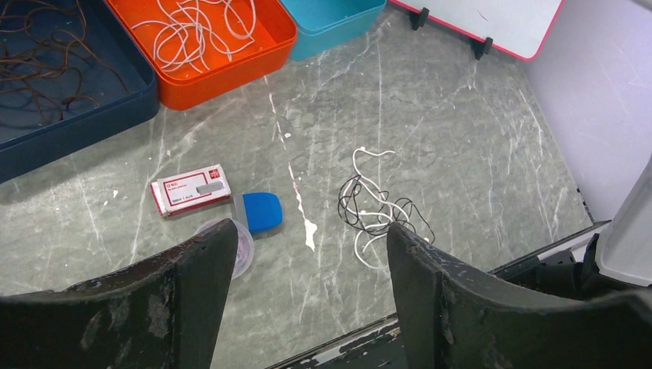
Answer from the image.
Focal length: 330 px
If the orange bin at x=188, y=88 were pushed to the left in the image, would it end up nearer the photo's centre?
No
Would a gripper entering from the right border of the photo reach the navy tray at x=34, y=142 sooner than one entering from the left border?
No
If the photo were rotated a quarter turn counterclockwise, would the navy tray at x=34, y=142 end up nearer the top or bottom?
Bottom
